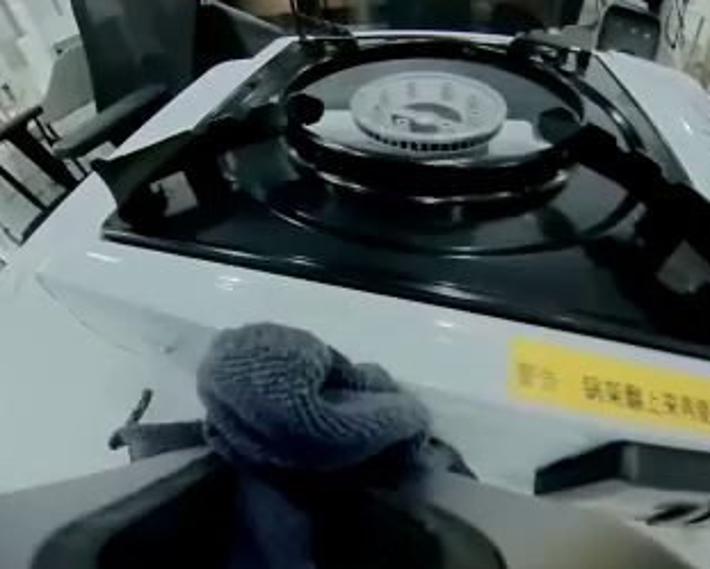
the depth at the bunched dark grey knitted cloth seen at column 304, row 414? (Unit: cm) 7.8 cm
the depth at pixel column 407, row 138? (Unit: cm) 13.1 cm
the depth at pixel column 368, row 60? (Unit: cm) 17.7 cm
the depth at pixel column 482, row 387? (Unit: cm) 7.3 cm
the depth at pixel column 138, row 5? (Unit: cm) 58.6 cm
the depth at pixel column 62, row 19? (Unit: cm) 221.8 cm
